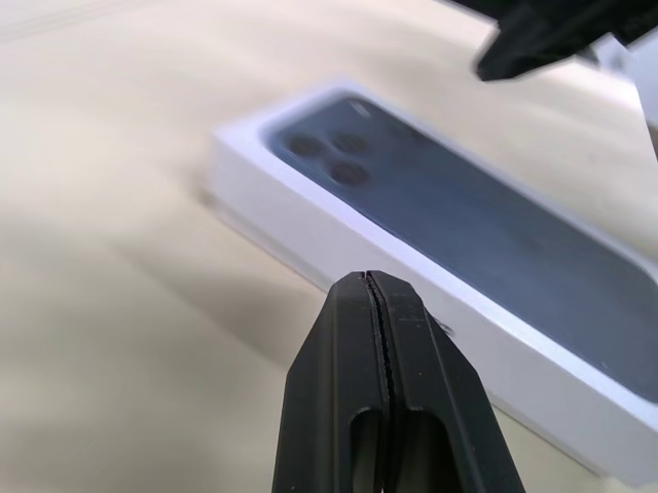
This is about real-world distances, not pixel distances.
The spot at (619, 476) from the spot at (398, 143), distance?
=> 13.1 centimetres
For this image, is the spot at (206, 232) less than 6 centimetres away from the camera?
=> Nope
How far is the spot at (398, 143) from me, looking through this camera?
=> 15.5 centimetres
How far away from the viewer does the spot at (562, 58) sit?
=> 16.5 centimetres
